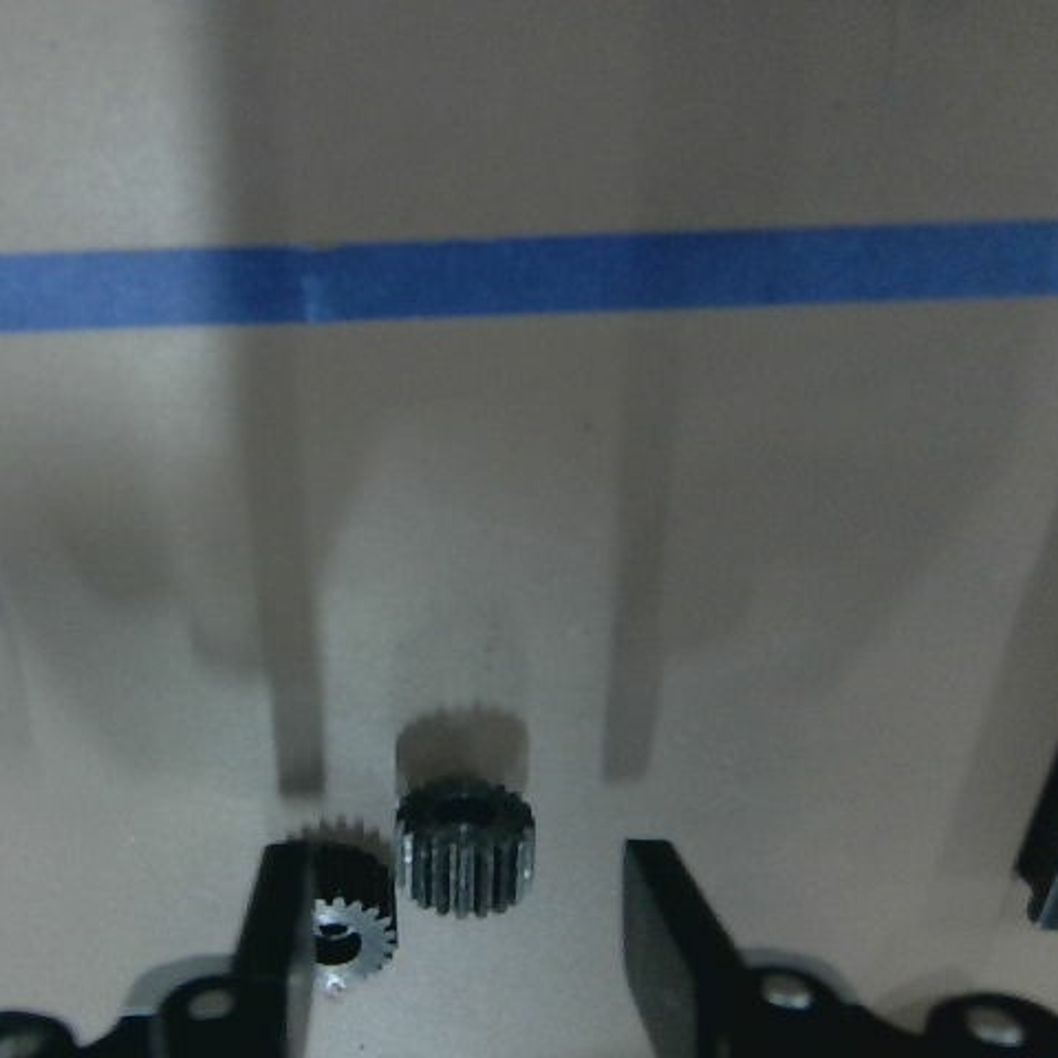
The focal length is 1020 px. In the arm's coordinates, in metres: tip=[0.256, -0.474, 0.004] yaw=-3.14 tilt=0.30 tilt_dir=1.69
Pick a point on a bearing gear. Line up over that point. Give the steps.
Bearing gear: pixel (466, 849)
Where the gripper would land: (466, 899)
Error right in the image: about -0.001 m
Error up in the image: about 0.012 m
Image right, in the arm's axes = (cos(yaw), sin(yaw)) = (cos(-3.14), sin(-3.14)) = (-1.000, -0.002)
Image up, in the arm's axes = (-sin(yaw), cos(yaw)) = (0.002, -1.000)
Move = error right * image right + error up * image up = -0.001 * (-1.000, -0.002) + 0.012 * (0.002, -1.000) = (0.001, -0.012) m
Goal = tip + move = (0.256, -0.474) + (0.001, -0.012) = (0.257, -0.486) m
Distance to move = sqrt(0.001^2 + (-0.012)^2) = 0.012 m
Lined up already (within 0.02 m)? 0.012 < 0.02, so yes
